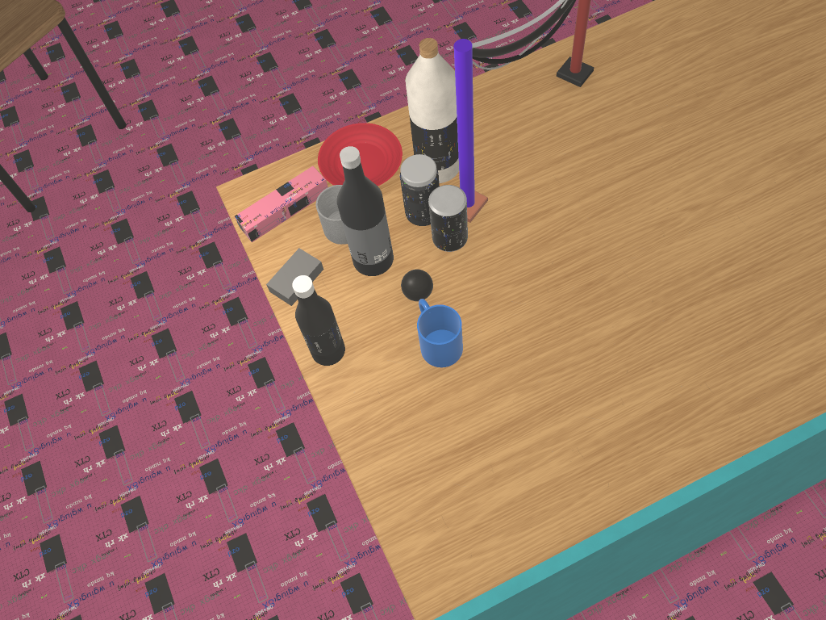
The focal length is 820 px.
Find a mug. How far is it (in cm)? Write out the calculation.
Location: (440, 331)
Edges: (440, 304), (440, 366)
Apparent size = 366 - 304 = 62 px
Real size: about 10.5 cm
Depth = focal length * real size / apparent size = 820 * 10.5 / 62 = 138.9 cm
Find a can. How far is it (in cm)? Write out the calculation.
Location: (448, 217)
Edges: (430, 219), (466, 217)
Apparent size = sqrt((466 - 430)^2 + (219 - 217)^2) = 36 px
Real size: about 6.3 cm
Depth = focal length * real size / apparent size = 820 * 6.3 / 36 = 143.5 cm
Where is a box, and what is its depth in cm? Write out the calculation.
Location: (281, 203)
Edges: (242, 229), (323, 177)
Apparent size = sqrt((323 - 242)^2 + (229 - 177)^2) = 96 px
Real size: about 18.3 cm
Depth = focal length * real size / apparent size = 820 * 18.3 / 96 = 156.3 cm
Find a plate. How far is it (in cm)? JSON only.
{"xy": [371, 148], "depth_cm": 162.0}
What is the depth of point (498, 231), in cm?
151.0
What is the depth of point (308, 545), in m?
1.907
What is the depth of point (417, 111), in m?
1.407
